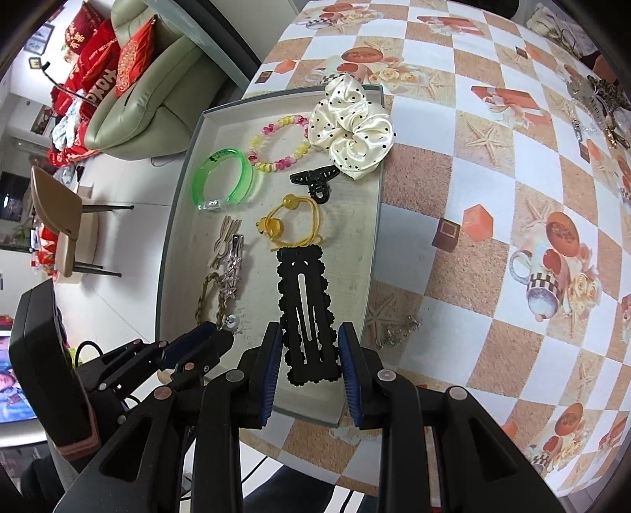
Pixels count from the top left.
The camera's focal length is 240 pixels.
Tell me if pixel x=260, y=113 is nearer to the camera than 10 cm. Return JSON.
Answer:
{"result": false}
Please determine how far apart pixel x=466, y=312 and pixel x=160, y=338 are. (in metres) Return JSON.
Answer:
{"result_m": 0.302}
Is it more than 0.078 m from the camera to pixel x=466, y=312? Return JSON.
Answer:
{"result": true}
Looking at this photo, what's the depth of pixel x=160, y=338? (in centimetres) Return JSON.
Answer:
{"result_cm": 22.7}
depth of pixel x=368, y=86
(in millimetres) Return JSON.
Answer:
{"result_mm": 168}
